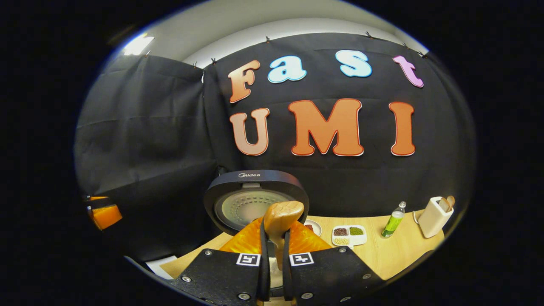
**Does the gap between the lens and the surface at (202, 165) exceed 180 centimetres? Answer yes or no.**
no

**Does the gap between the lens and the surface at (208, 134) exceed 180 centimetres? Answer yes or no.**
no

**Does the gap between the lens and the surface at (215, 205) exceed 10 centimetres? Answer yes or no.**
yes

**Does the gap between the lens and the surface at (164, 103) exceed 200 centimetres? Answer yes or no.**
no

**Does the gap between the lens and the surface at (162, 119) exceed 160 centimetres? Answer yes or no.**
no

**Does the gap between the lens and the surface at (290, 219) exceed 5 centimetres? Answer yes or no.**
yes

